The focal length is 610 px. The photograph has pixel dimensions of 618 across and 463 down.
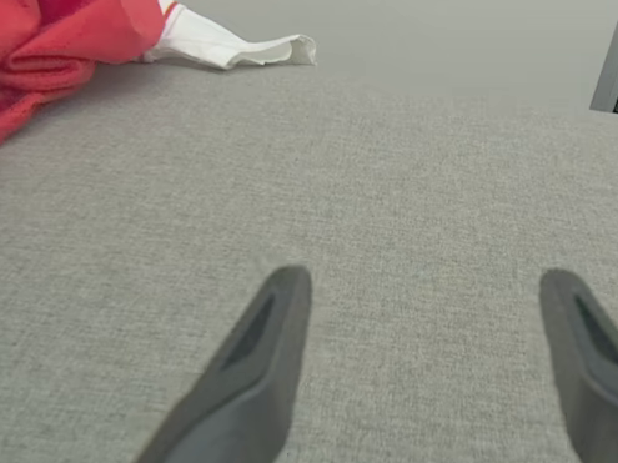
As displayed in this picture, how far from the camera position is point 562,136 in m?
0.351

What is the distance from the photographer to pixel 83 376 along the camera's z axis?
20.3cm

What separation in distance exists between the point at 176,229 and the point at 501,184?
0.495 ft

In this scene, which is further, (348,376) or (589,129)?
(589,129)

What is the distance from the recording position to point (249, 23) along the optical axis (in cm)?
72.4

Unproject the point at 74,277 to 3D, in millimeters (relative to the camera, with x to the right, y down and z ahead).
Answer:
(-82, 17, 239)

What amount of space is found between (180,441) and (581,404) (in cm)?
5.0

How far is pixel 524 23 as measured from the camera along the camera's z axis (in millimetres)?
647

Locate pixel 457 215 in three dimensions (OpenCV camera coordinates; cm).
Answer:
(6.6, -0.8, 26.8)

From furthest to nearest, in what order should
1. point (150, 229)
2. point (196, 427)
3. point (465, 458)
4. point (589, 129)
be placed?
point (589, 129), point (150, 229), point (465, 458), point (196, 427)

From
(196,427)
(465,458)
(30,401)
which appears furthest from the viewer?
(30,401)

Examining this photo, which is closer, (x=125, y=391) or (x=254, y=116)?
(x=125, y=391)

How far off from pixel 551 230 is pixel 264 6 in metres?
0.538

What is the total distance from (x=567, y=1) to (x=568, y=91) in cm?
10.3

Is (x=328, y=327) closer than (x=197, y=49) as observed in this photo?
Yes

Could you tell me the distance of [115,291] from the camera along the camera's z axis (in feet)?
0.761

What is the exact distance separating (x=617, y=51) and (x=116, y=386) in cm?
64.9

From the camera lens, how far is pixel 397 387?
193 mm

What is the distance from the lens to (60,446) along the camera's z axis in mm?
184

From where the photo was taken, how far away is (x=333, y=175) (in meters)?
0.295

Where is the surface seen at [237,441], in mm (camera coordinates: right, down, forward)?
(-8, 25, 76)

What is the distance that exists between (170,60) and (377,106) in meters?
0.142

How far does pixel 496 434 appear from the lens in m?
0.178
